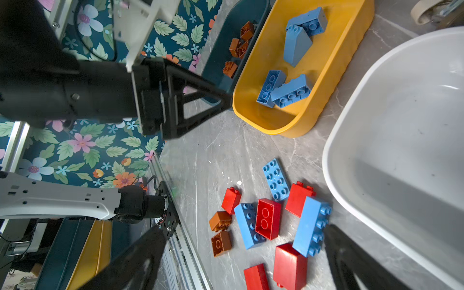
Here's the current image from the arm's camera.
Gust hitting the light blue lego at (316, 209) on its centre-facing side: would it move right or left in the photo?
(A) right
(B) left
A
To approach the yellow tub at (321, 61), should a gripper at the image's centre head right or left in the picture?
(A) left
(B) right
B
